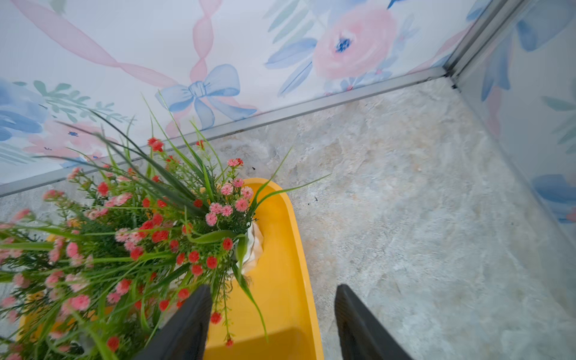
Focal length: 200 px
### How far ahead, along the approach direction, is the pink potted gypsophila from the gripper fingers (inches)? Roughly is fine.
2 in.

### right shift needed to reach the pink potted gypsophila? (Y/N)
N.

